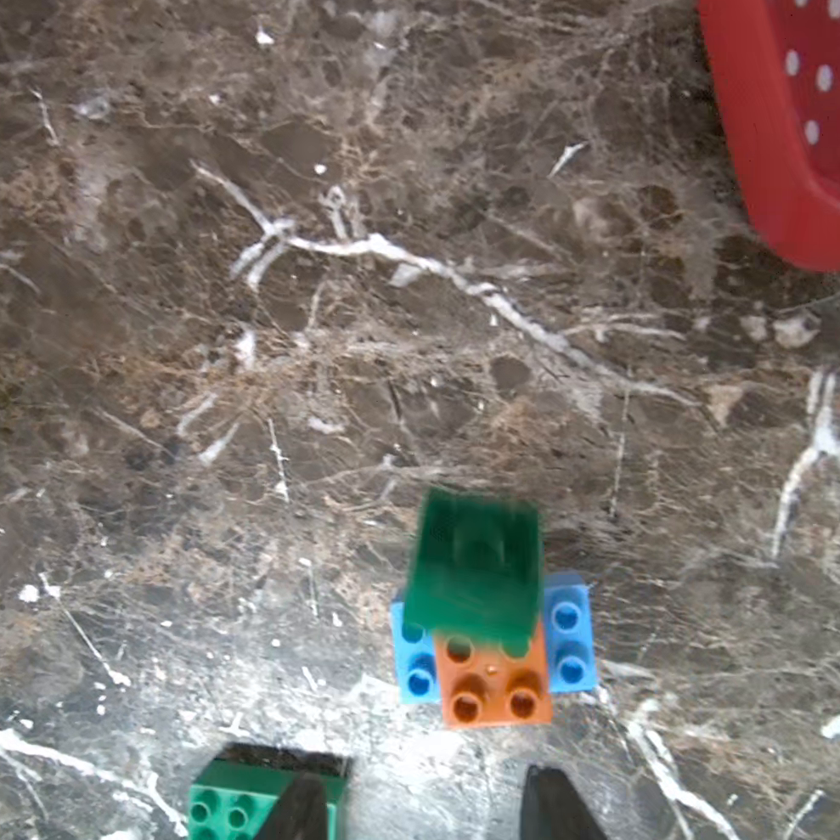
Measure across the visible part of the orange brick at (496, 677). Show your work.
Real span ≈ 3.2 cm
Edges: (438, 683), (547, 672)
Span in pixels = √((547 − 438)² + (683 − 672)²) = 110 px
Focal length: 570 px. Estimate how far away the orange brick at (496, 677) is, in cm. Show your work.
Distance = focal length × real span / span in pixels = 570 × 3.2 / 110 = 16.6 cm
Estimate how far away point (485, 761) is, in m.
0.246
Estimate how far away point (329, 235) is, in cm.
24.3
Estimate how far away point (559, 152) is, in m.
0.232
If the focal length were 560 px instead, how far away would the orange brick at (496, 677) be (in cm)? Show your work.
Distance = focal length × real span / span in pixels = 560 × 3.2 / 110 = 16.3 cm
